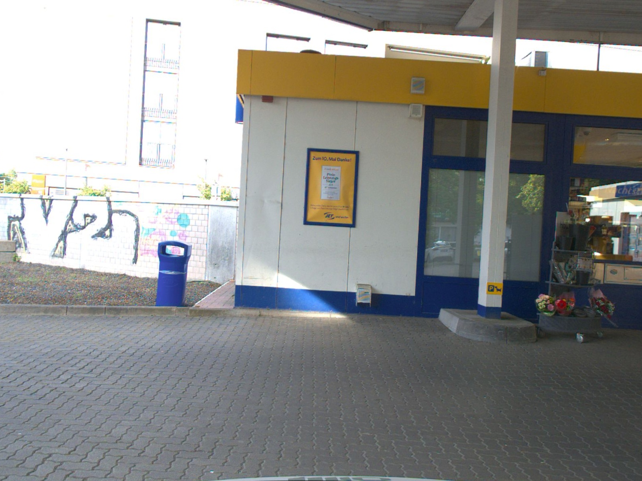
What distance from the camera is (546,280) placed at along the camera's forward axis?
929cm

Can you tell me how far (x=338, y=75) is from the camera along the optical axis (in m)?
9.15

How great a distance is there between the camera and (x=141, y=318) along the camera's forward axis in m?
8.98

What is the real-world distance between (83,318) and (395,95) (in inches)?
208

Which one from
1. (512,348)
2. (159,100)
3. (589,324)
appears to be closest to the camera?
(512,348)

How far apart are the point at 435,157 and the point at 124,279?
7.86 meters

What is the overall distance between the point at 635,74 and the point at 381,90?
3.61 metres

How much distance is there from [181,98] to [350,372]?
35318 millimetres

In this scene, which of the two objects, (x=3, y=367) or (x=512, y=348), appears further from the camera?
(x=512, y=348)

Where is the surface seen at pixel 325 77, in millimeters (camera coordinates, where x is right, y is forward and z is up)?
(58, 9136, 2195)

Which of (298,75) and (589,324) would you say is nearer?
(589,324)

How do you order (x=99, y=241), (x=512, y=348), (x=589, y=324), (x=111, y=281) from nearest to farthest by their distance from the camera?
(x=512, y=348) → (x=589, y=324) → (x=111, y=281) → (x=99, y=241)

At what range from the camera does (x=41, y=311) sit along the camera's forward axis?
920cm

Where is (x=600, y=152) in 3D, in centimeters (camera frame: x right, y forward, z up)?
(544, 1275, 164)

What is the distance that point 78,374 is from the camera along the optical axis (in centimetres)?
604

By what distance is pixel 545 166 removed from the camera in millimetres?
9368

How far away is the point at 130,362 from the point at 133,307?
2777 millimetres

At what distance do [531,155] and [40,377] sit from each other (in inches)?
277

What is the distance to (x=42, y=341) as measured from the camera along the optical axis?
24.6ft

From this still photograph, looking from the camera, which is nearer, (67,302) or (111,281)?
(67,302)

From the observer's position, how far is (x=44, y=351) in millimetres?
7022

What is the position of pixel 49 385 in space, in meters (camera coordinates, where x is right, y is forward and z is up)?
(-2.42, 5.73, -1.23)

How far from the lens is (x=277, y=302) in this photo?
365 inches
